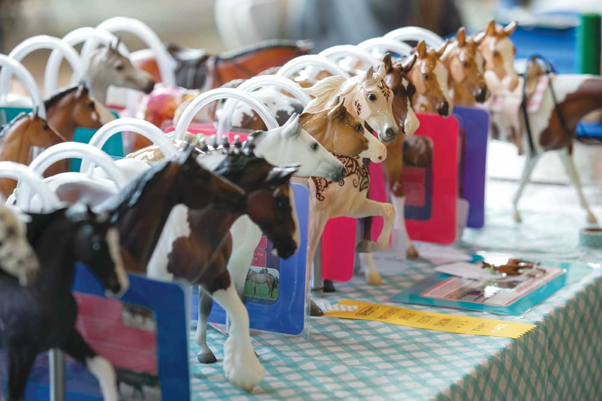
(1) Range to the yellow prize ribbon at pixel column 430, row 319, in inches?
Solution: roughly 43.4 inches
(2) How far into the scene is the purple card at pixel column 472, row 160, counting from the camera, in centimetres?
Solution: roughly 135.0 centimetres
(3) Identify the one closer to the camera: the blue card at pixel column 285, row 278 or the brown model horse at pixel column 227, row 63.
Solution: the blue card
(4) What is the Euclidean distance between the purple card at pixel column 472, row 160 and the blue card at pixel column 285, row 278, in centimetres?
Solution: roughly 38.0 centimetres
